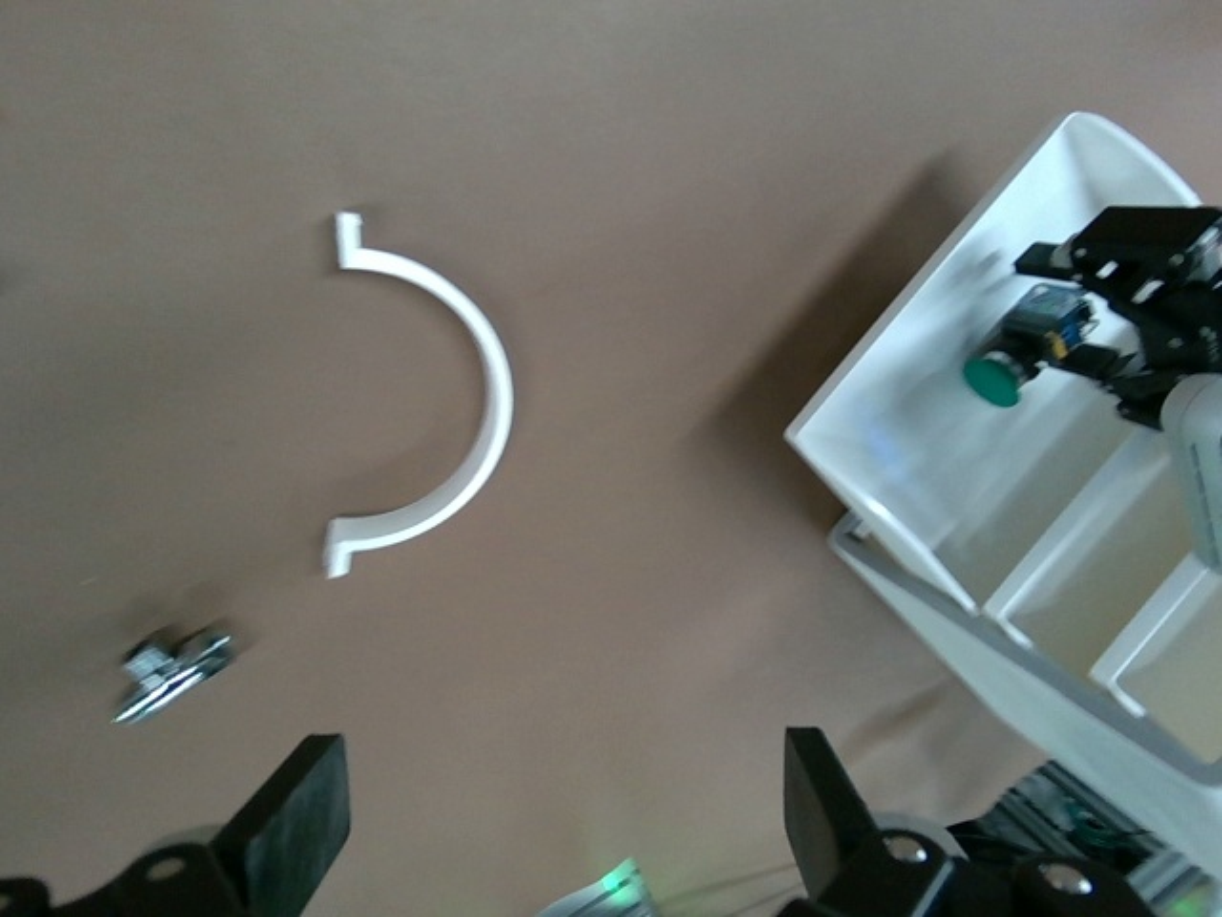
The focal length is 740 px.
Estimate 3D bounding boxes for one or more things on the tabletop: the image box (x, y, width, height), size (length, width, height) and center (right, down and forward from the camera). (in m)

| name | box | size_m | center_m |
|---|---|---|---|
| white curved plastic handle | [323, 212, 191, 367] | [0.188, 0.097, 0.018] | [-0.103, -0.028, 0.405] |

